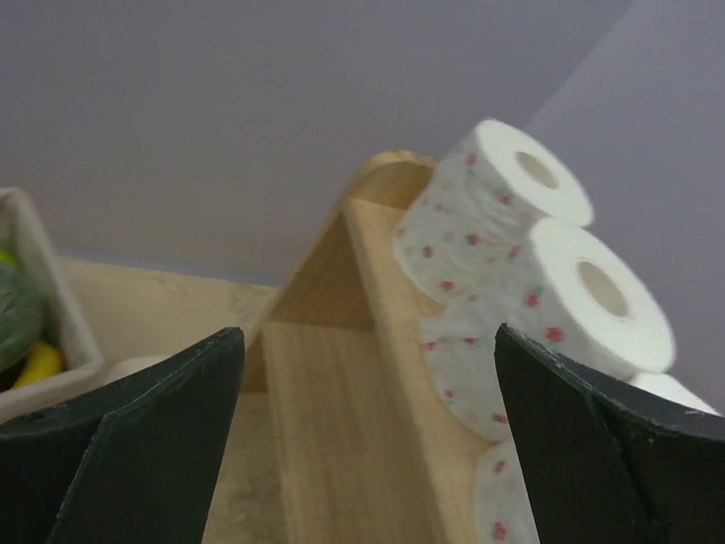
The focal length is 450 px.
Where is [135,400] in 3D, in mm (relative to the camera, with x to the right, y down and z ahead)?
(-44, 23, 83)

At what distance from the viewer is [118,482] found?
0.244 feet

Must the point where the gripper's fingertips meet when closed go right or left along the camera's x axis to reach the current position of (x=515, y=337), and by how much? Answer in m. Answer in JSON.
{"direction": "right", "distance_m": 0.043}

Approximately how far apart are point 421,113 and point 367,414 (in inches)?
16.02

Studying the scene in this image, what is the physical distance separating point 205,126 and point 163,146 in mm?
63

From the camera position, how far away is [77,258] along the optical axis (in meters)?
0.68

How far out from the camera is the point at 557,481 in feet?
0.32

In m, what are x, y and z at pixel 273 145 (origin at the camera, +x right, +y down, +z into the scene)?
(-0.134, -0.182, 0.609)

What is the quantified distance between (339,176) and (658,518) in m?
0.65

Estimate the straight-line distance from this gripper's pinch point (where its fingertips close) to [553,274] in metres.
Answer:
0.13

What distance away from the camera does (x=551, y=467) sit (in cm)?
10.2

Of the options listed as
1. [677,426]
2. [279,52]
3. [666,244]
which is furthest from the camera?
[279,52]

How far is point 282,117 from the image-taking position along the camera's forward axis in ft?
1.90

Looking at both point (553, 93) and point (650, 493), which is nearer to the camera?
point (650, 493)

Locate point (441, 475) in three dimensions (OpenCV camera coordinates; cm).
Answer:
(4.2, 11.8, 26.7)

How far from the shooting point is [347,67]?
542 millimetres

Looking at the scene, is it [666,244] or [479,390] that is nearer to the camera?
[479,390]

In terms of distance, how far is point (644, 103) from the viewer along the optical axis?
0.52 metres

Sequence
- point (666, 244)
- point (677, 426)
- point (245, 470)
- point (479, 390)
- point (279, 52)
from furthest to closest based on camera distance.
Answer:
point (245, 470)
point (279, 52)
point (666, 244)
point (479, 390)
point (677, 426)

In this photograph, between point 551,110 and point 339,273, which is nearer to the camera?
point 339,273

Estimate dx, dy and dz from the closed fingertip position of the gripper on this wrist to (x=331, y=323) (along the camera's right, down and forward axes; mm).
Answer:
(-50, 39, 420)

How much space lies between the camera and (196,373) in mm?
108

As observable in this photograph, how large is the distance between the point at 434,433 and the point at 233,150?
0.48m

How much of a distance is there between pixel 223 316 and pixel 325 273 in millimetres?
347

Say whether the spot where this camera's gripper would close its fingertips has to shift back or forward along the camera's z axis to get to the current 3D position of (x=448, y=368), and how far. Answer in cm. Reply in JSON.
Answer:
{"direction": "forward", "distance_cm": 14.4}

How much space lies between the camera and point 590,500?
0.273 feet

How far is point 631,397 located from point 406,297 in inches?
10.22
